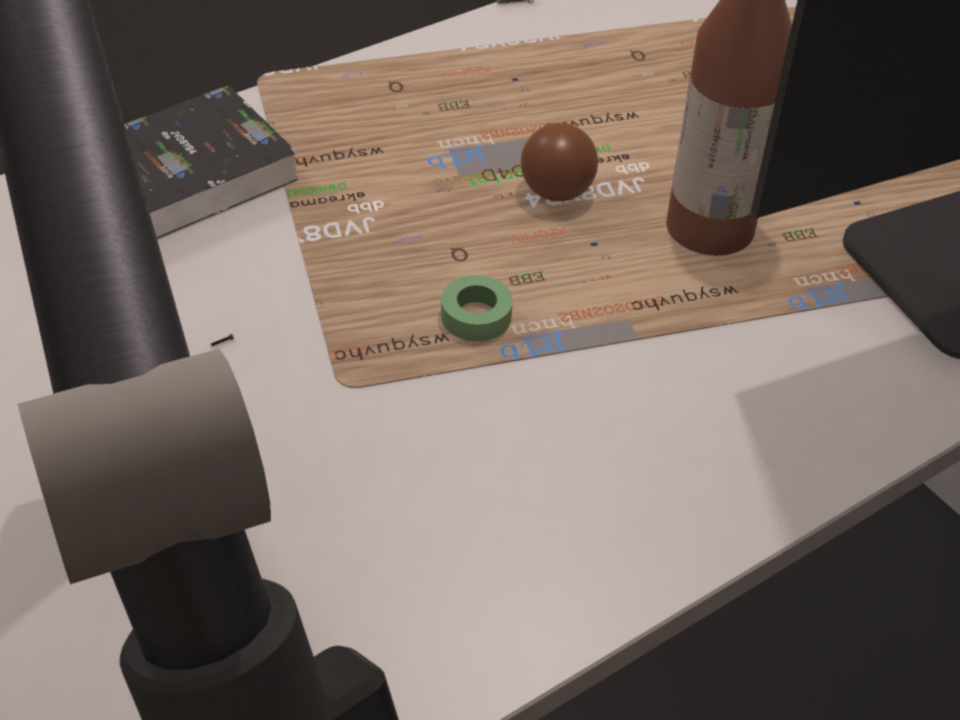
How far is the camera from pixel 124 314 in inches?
19.26

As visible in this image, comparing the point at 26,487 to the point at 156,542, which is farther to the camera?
the point at 26,487

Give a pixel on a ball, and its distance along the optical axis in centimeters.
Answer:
(559, 162), 116.9 centimeters

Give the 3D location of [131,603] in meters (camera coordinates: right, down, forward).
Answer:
(-0.121, 0.085, 0.487)

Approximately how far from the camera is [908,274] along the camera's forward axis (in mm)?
1152

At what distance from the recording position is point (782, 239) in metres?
1.193

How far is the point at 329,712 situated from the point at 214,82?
2047mm

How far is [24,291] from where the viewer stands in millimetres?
1123

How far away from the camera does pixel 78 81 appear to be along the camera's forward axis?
1.804 ft

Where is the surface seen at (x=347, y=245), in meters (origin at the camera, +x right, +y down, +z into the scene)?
(-0.111, -0.095, 1.170)

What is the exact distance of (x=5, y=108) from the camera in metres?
0.547

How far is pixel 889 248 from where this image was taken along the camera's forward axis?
1174mm

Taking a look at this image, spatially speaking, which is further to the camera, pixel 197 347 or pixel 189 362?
pixel 197 347

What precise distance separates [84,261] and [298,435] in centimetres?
53.5

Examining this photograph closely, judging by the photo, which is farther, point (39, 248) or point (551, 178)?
point (551, 178)

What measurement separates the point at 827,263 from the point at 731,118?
0.569 feet

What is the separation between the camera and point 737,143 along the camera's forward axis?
3.579 ft

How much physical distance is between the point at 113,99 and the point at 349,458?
48.8 cm
